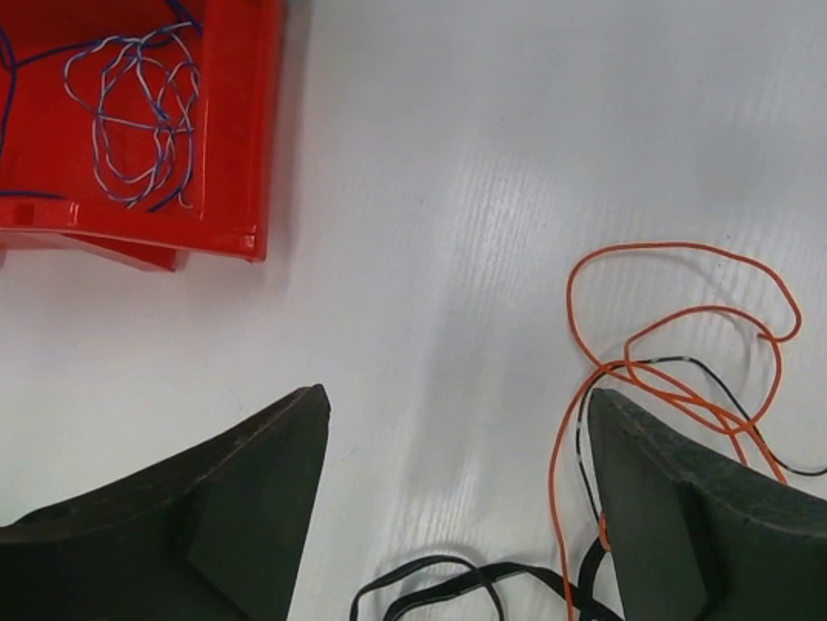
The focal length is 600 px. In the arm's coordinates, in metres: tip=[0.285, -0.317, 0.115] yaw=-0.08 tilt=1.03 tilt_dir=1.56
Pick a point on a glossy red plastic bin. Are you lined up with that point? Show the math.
Glossy red plastic bin: pixel (53, 0)
Spot straight below the gripper: (496, 405)
Gap right in the picture ≈ -0.174 m
Gap up in the picture ≈ 0.165 m
Picture right, in the arm's axes = (cos(yaw), sin(yaw)) = (cos(-0.08), sin(-0.08)) = (0.997, -0.080)
Picture up, in the arm's axes = (-sin(yaw), cos(yaw)) = (0.080, 0.997)
Move = gap right * picture right + gap up * picture up = -0.174 * (0.997, -0.080) + 0.165 * (0.080, 0.997) = (-0.160, 0.178) m
New position = tip + move = (0.285, -0.317) + (-0.160, 0.178) = (0.125, -0.139) m
Distance to move = sqrt((-0.160)^2 + 0.178^2) = 0.239 m
Lined up (within 0.02 m)? 0.239 >= 0.02, so no
